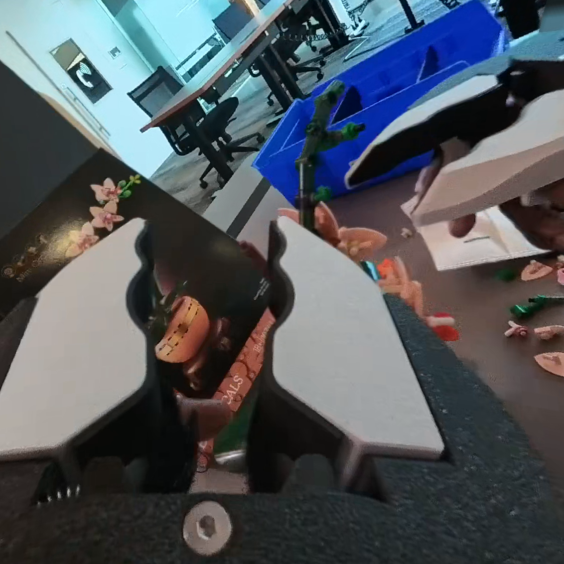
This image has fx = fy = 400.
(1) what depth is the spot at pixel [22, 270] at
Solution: 0.317 m
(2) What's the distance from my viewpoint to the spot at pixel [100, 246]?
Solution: 0.103 m
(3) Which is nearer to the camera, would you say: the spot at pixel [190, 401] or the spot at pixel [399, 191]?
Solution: the spot at pixel [190, 401]
